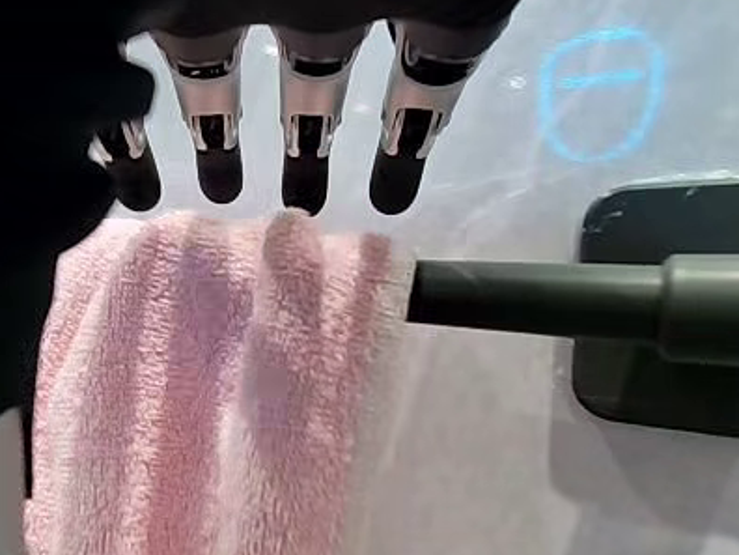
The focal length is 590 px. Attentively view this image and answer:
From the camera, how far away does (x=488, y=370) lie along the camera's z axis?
8.18 inches

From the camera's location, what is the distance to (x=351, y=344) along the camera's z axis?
13.6 centimetres

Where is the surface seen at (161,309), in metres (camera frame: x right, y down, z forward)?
(-0.056, 0.008, 0.152)

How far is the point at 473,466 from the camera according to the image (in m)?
0.21

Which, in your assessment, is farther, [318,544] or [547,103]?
[547,103]

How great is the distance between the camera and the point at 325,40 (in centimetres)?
11.7

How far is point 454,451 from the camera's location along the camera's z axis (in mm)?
213

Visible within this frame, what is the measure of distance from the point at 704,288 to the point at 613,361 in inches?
2.46

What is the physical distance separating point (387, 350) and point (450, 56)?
0.06 metres

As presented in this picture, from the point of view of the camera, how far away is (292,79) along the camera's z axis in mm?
139

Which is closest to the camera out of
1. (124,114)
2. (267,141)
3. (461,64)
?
(124,114)

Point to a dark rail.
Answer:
[549,296]

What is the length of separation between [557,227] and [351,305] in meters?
0.14

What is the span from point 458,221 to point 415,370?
0.08 metres

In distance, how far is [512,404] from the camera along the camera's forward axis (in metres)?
0.20

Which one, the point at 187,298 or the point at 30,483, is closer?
the point at 30,483

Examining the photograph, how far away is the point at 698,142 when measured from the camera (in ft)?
0.77

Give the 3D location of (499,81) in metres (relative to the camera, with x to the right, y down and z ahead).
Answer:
(0.052, -0.081, 0.269)
